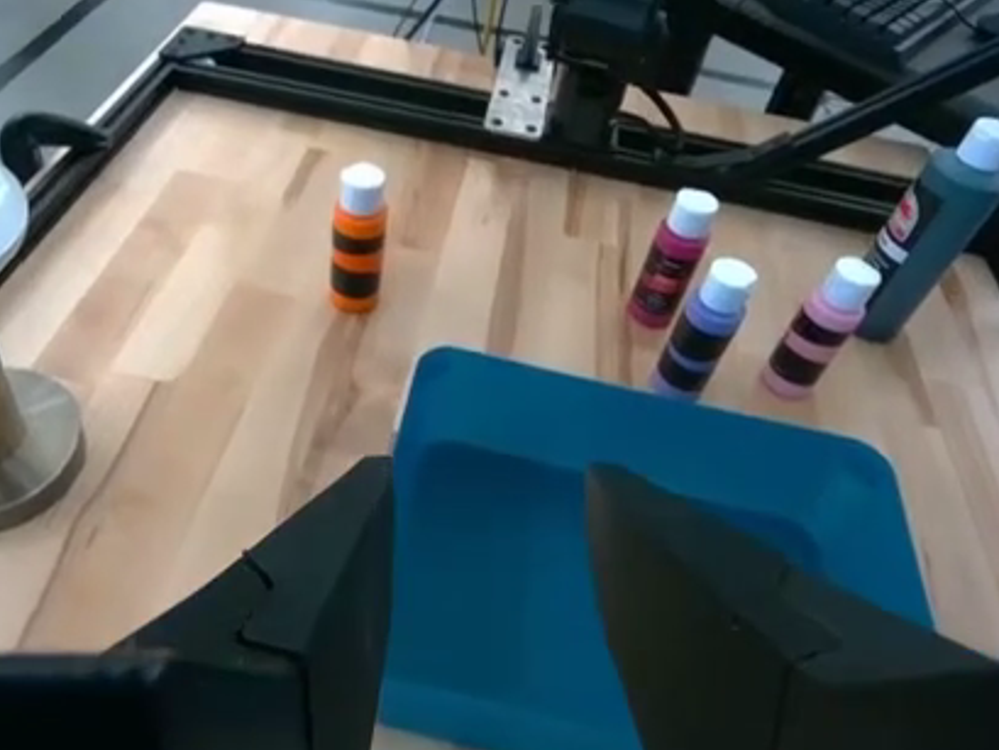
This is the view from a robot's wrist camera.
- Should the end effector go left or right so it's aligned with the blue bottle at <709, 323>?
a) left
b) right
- b
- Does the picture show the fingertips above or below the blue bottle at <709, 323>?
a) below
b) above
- a
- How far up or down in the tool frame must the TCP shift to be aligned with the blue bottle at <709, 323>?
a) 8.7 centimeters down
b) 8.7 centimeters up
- a
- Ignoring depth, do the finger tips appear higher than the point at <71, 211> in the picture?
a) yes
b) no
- b
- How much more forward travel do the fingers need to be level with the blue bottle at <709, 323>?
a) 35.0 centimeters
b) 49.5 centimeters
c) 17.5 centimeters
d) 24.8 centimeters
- a
